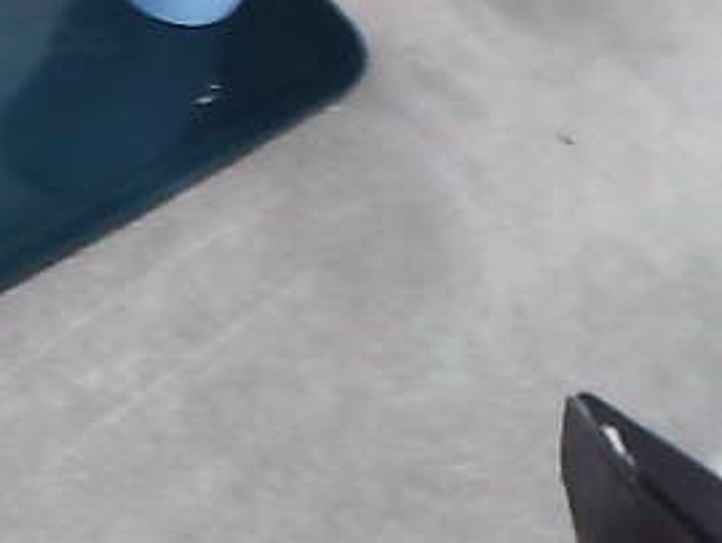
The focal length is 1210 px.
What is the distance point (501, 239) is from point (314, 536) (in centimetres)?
15.2

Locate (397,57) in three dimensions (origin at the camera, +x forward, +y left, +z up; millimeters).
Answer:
(504, -15, 89)

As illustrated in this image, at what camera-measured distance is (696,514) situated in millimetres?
100

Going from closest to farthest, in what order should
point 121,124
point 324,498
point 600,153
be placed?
point 324,498 < point 121,124 < point 600,153

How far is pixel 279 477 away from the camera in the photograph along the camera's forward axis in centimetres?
38.0

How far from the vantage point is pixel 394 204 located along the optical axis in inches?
18.13

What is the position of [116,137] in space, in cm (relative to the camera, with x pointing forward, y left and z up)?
(41.0, 8.4, 4.6)

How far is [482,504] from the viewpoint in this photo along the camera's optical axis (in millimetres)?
410

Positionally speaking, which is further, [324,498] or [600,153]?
[600,153]

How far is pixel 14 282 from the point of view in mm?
365

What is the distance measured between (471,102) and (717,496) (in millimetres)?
416

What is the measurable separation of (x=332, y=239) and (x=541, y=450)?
10.1 cm

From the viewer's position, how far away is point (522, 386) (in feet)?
1.455

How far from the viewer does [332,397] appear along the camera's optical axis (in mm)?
404

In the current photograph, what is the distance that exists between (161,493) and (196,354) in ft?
0.157

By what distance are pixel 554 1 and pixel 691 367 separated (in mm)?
188

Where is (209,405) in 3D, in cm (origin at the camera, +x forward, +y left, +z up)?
(38.0, 4.7, -4.2)

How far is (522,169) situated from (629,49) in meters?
0.116

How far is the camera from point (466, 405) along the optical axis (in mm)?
427

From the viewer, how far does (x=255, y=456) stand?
379 mm

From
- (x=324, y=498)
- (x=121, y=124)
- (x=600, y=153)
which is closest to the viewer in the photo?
(x=324, y=498)
